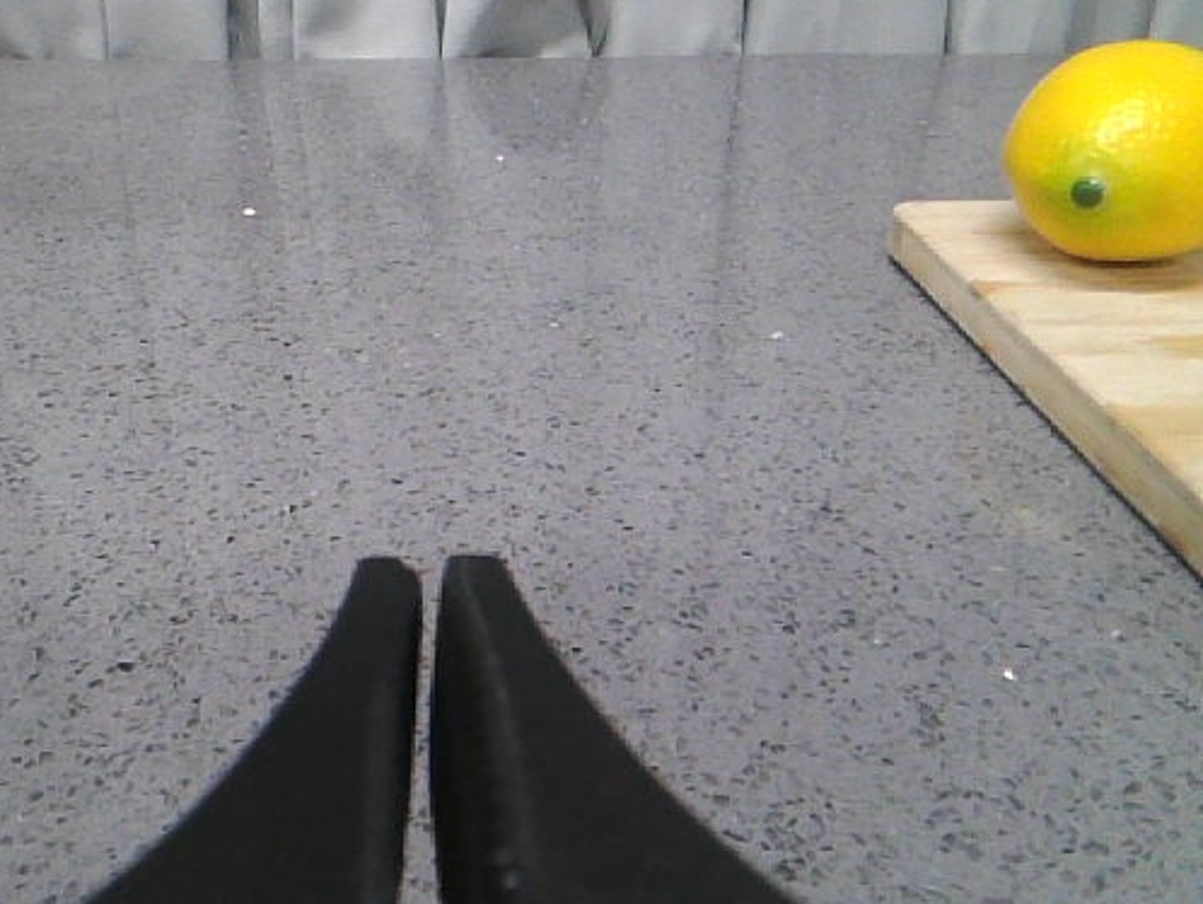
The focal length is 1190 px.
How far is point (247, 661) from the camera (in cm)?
23.3
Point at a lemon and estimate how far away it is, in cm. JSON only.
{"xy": [1109, 151], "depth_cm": 33.2}
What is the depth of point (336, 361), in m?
0.351
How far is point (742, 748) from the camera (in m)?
0.211
